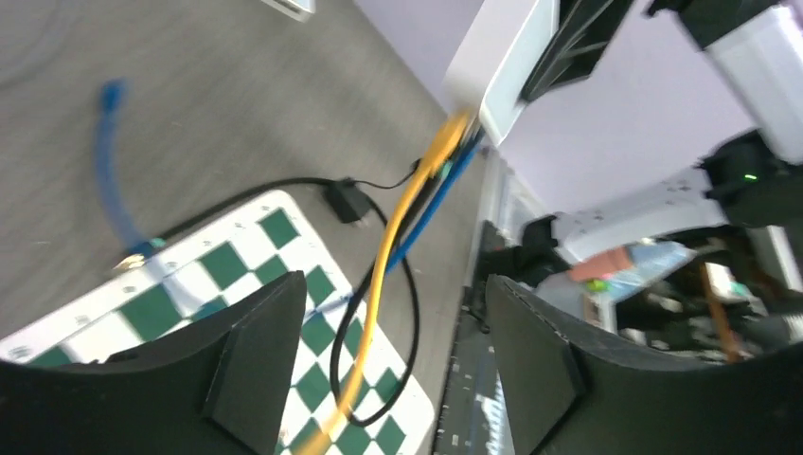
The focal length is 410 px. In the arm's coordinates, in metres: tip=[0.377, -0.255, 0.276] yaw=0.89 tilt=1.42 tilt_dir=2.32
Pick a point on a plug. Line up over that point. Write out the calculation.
Plug: at (347, 199)
Where the gripper would land: (160, 367)
Gap right in the picture ~ 0.147 m
Gap up in the picture ~ 0.206 m
Picture right, in the arm's axes = (cos(yaw), sin(yaw)) = (cos(0.89), sin(0.89)) = (0.629, 0.777)
Picture up, in the arm's axes = (-sin(yaw), cos(yaw)) = (-0.777, 0.629)
Move = gap right * picture right + gap up * picture up = 0.147 * (0.629, 0.777) + 0.206 * (-0.777, 0.629) = (-0.068, 0.244) m
Goal = tip + move = (0.377, -0.255) + (-0.068, 0.244) = (0.309, -0.011) m
Length of the move = sqrt((-0.068)**2 + 0.244**2) = 0.253 m
Lined up before moving (within 0.02 m)? 0.253 >= 0.02, so no
